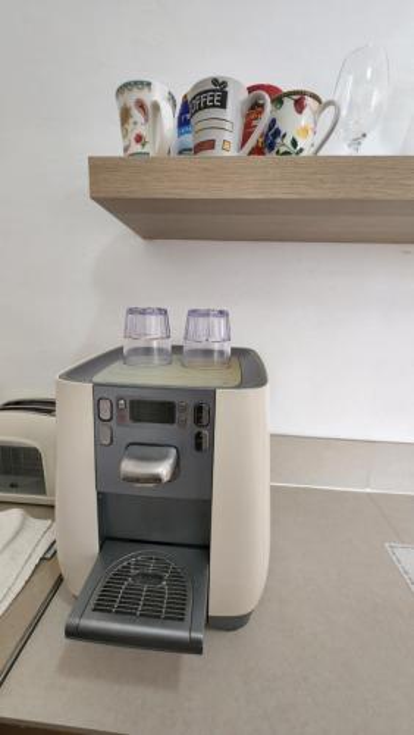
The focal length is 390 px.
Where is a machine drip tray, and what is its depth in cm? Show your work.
Pixel: (144, 597)
Edge pixels: (72, 609), (207, 588)
Size in pixels = sqrt((207 - 72)**2 + (609 - 588)**2) = 137 px
Actual size ~ 15.2 cm
Depth = focal length * actual size / size in pixels = 390 * 15.2 / 137 = 43.3 cm
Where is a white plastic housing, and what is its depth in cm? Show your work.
Pixel: (226, 494)
Edge pixels: (59, 465), (267, 518)
Size in pixels = sqrt((267 - 59)**2 + (518 - 465)**2) = 215 px
Actual size ~ 25.2 cm
Depth = focal length * actual size / size in pixels = 390 * 25.2 / 215 = 45.7 cm
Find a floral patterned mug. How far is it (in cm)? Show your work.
Pixel: (146, 118)
Edge pixels: (141, 80), (150, 155)
Size in pixels = sqrt((150 - 141)**2 + (155 - 80)**2) = 76 px
Actual size ~ 9.8 cm
Depth = focal length * actual size / size in pixels = 390 * 9.8 / 76 = 50.3 cm
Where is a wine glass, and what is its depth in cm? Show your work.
Pixel: (361, 93)
Edge pixels: (351, 153), (370, 44)
Size in pixels = sqrt((370 - 351)**2 + (153 - 44)**2) = 111 px
Actual size ~ 17.3 cm
Depth = focal length * actual size / size in pixels = 390 * 17.3 / 111 = 60.8 cm
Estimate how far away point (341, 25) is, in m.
0.671
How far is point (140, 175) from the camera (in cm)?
48.4
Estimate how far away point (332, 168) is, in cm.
47.1
